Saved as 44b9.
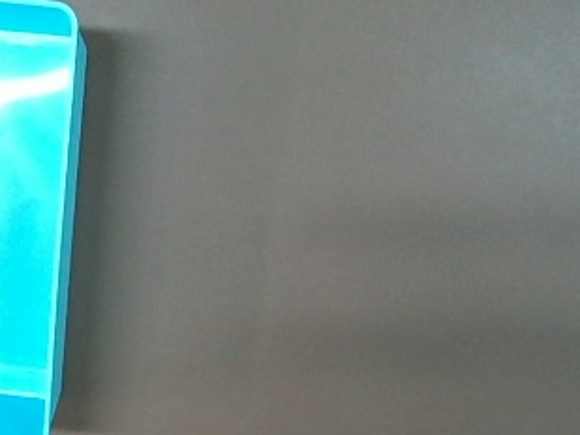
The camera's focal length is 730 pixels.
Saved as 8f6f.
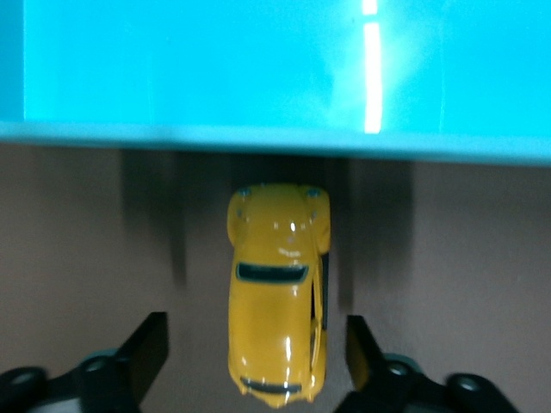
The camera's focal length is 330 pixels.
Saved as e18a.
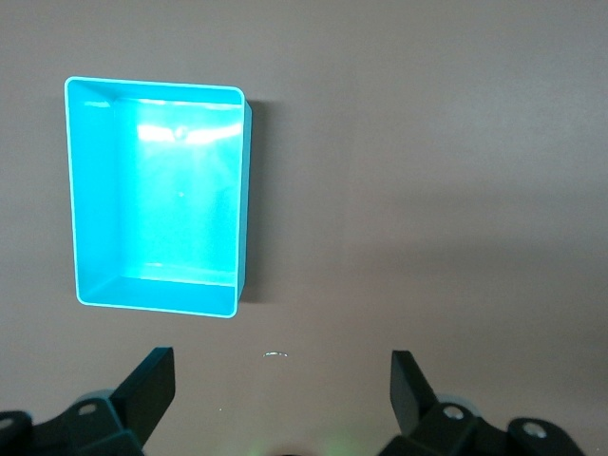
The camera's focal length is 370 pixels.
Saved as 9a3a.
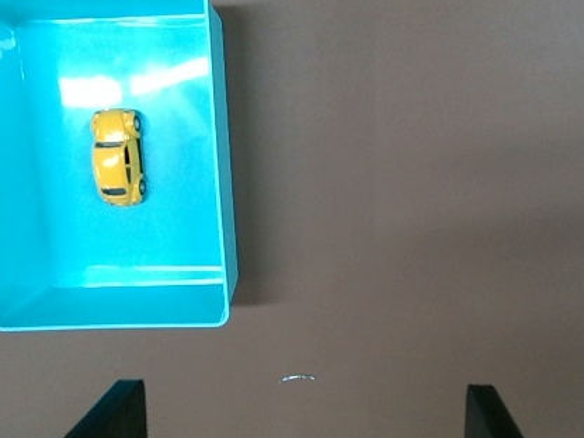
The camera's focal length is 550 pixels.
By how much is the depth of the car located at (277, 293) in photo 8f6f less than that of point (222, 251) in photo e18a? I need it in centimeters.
48.3 cm
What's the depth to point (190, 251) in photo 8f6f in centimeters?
Roughly 17.7 cm
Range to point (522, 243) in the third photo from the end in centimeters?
Roughly 15.0 cm
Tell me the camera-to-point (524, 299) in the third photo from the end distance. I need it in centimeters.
Roughly 15.2 cm
